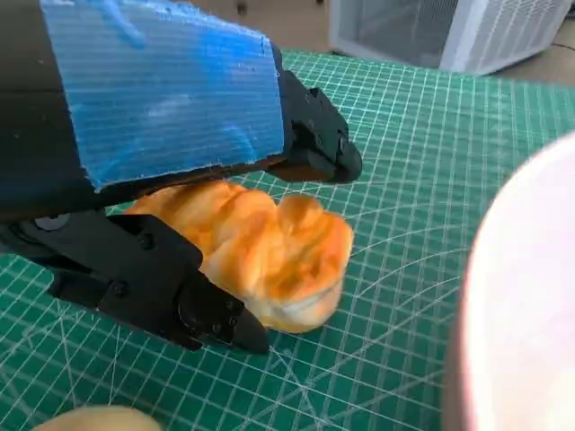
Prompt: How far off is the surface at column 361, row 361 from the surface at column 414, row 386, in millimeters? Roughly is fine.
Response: around 23 mm

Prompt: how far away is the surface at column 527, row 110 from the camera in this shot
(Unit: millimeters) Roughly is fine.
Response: around 260 mm

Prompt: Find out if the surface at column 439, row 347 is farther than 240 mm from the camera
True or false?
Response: false

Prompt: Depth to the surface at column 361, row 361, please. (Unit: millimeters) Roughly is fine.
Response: around 151 mm

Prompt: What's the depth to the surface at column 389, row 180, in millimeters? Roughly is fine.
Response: around 222 mm

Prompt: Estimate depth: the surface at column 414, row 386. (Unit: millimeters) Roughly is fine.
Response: around 143 mm

